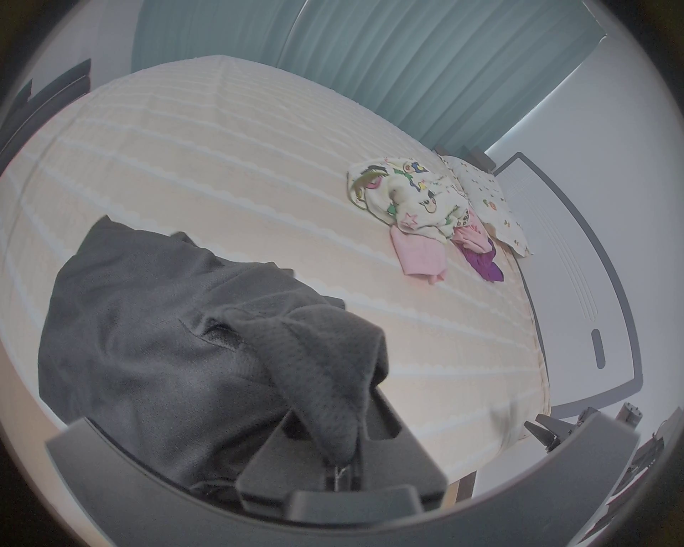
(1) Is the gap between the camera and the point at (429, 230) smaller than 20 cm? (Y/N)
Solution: N
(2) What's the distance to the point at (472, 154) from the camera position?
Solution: 113.5 cm
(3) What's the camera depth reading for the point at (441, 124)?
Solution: 106.7 cm
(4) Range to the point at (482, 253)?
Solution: 42.1 cm
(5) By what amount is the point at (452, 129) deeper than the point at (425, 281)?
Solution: 77.9 cm
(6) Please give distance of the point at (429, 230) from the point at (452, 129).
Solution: 151.8 cm
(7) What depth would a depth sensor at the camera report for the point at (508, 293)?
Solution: 52.2 cm
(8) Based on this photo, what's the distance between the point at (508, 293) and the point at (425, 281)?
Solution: 51.5 cm
